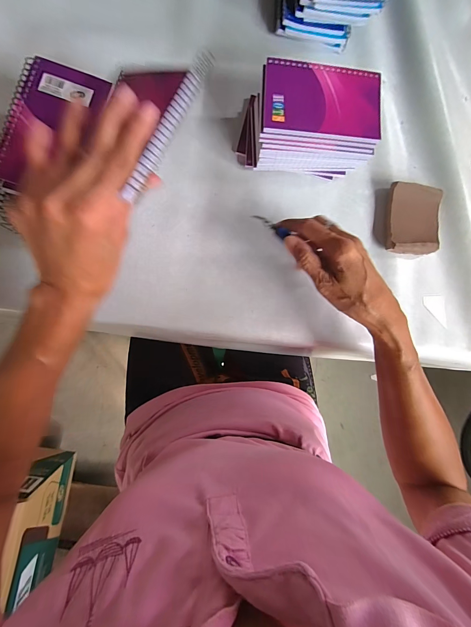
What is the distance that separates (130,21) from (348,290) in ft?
1.478

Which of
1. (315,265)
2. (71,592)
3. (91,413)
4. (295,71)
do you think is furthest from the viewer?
(91,413)

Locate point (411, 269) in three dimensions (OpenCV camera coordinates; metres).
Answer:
(0.228, -0.058, 0.375)

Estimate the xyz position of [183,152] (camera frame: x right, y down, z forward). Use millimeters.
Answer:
(-65, -202, 362)

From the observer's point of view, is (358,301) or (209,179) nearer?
(358,301)

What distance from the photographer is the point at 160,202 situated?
0.361 m

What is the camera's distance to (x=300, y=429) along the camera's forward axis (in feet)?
1.283

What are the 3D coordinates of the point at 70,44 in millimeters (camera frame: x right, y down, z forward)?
(-212, -345, 371)

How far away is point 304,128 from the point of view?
312 millimetres

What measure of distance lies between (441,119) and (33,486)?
46.62 inches

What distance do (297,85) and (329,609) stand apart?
420mm

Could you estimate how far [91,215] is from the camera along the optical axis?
0.618 ft

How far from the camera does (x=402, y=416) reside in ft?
0.999

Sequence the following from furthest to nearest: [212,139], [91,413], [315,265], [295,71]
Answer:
[91,413], [212,139], [295,71], [315,265]

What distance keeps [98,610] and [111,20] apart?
0.596 metres

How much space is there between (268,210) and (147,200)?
15.2 cm

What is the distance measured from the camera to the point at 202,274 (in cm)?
36.3

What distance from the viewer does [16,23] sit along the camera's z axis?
1.179ft

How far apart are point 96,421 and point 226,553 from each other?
1190mm

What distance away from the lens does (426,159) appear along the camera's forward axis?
1.292ft

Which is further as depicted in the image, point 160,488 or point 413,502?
point 413,502

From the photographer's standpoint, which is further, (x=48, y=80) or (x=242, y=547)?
(x=48, y=80)

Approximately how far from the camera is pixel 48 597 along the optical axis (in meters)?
0.178
